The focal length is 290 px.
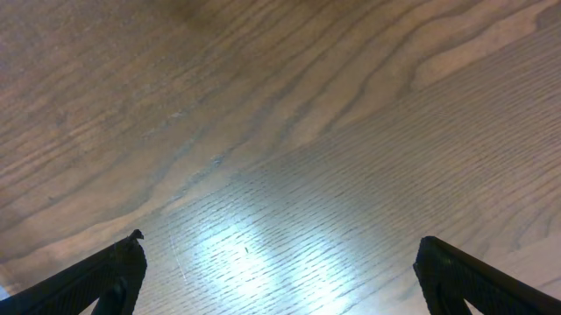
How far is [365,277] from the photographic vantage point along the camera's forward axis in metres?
0.258

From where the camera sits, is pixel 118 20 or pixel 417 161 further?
pixel 417 161

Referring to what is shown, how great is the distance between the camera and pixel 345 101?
0.218 m

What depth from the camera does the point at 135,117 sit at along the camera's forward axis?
21.3 cm

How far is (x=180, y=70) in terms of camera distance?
206 millimetres

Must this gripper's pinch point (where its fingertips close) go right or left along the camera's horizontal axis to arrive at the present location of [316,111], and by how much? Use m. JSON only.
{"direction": "right", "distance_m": 0.029}

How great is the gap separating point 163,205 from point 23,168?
0.109 m

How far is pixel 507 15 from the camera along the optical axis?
21.0 centimetres

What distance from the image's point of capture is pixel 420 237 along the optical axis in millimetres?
251

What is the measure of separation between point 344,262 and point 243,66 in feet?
0.615

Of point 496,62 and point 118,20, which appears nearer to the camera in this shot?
point 118,20

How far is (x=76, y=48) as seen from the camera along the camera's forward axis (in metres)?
0.199

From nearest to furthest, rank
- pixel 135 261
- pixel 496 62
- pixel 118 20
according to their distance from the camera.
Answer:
pixel 135 261
pixel 118 20
pixel 496 62

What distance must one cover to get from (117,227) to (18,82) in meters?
0.128

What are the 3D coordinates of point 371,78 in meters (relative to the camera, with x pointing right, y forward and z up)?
(0.071, 0.215, 0.059)

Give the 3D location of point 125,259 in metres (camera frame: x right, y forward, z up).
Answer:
(-0.047, 0.087, -0.032)

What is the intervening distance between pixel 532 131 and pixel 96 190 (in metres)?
0.358

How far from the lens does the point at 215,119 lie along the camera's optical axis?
21.6 cm

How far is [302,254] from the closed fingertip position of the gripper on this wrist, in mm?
163

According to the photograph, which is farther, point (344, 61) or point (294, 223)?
point (294, 223)

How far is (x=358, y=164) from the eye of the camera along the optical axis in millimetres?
231

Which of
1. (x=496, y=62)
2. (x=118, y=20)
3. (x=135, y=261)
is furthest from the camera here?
(x=496, y=62)

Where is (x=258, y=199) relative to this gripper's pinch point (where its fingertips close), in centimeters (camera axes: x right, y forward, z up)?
(-1.6, 13.9, -0.1)

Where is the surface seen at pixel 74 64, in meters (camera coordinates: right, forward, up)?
(-0.146, 0.201, 0.066)

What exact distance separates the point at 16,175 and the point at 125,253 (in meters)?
0.204

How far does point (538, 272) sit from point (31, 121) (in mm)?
455

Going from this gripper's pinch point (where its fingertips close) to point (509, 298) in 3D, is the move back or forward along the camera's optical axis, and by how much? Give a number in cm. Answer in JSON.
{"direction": "back", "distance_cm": 3.6}
